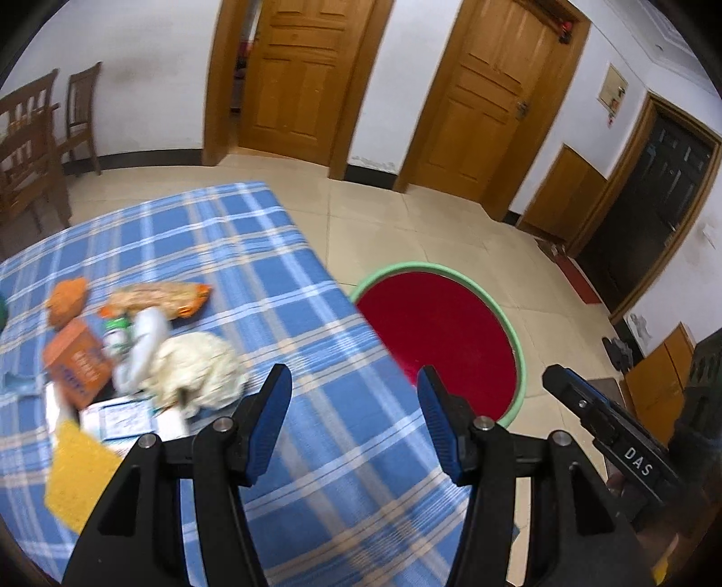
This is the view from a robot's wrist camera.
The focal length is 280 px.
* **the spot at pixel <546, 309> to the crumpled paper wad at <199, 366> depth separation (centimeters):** 123
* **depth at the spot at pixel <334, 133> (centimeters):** 166
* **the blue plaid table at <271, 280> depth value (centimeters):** 26
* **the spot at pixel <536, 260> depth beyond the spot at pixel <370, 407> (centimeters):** 157
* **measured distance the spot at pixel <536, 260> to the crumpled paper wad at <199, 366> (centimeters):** 221
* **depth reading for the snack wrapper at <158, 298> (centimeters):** 19
